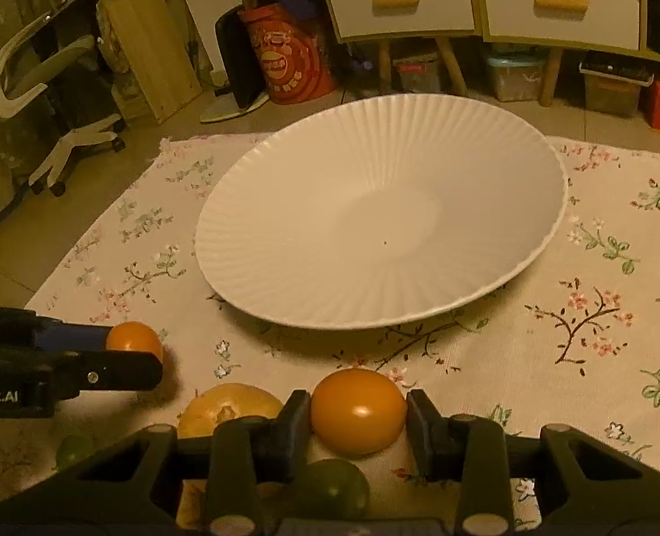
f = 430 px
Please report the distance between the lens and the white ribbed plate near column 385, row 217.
266 mm
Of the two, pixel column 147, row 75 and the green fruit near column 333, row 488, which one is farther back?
Pixel column 147, row 75
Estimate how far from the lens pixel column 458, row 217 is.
240 mm
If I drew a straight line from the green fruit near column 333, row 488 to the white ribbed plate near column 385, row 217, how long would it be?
170 mm
